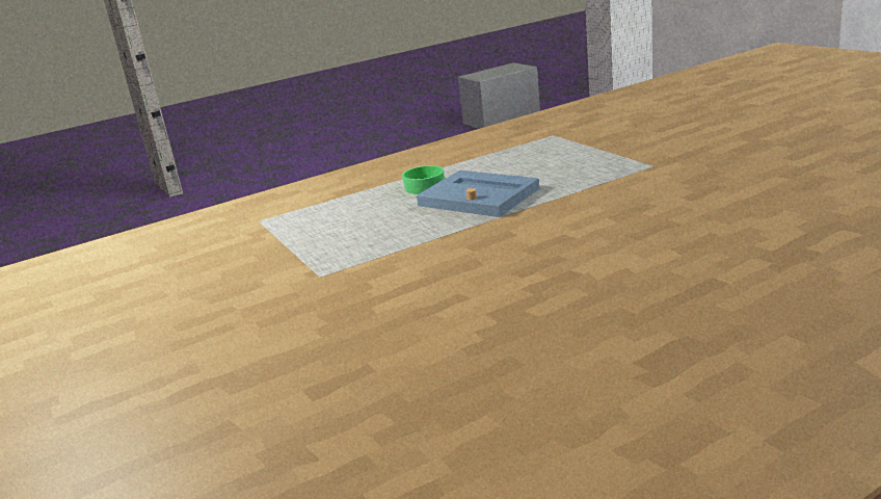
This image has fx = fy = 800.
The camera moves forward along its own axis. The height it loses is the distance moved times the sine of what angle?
24°
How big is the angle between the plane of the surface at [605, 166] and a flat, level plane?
0°
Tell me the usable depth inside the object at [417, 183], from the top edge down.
15 mm
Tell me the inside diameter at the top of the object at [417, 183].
47 mm
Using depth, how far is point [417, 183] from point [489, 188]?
97 mm
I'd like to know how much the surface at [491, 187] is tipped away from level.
5°
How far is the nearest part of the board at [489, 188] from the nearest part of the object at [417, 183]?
4 mm
